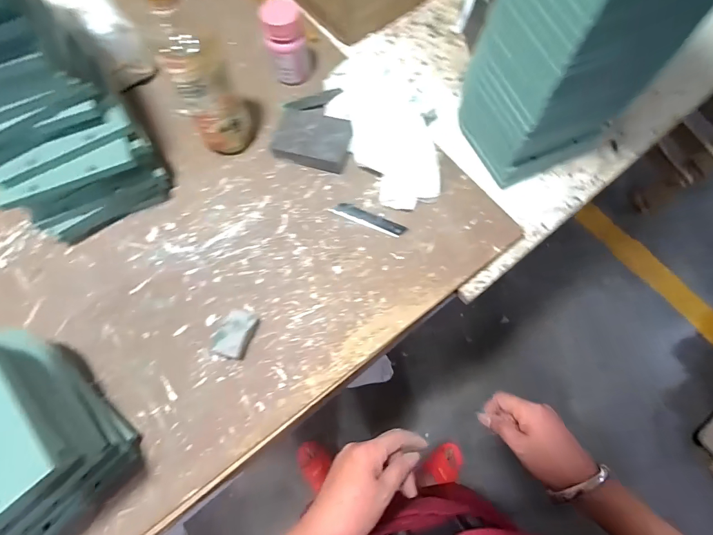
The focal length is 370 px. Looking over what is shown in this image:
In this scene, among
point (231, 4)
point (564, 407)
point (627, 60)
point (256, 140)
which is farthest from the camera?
point (564, 407)

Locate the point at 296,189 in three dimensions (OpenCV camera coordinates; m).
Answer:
(-0.083, -0.108, 0.507)

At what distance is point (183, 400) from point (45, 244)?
292 mm

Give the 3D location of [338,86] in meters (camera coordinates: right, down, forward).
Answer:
(-0.027, -0.268, 0.540)

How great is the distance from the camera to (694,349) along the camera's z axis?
4.047 feet

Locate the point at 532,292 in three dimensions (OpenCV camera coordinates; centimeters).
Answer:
(63.1, 9.2, 131.4)

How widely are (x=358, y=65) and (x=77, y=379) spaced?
0.535 meters

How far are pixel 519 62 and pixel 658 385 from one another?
4.192 feet

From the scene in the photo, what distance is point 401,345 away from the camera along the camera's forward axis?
51.03 inches

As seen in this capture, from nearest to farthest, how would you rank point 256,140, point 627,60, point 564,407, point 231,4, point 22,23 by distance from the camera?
point 22,23, point 627,60, point 256,140, point 231,4, point 564,407

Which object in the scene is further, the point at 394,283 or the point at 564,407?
the point at 564,407

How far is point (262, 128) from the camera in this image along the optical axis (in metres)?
0.544

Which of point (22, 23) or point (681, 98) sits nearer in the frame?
point (22, 23)

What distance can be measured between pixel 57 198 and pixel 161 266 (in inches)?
5.23

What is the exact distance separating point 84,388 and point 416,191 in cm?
45.1

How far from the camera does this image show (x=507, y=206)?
0.523 m

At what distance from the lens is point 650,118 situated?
21.57 inches

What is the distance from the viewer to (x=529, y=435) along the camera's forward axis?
389mm

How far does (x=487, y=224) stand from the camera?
48.6 cm

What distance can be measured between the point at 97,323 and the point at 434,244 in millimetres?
434

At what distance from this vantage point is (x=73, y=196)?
44.2cm

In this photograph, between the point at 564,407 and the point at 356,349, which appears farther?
the point at 564,407

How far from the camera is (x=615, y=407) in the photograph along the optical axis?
1.193 meters
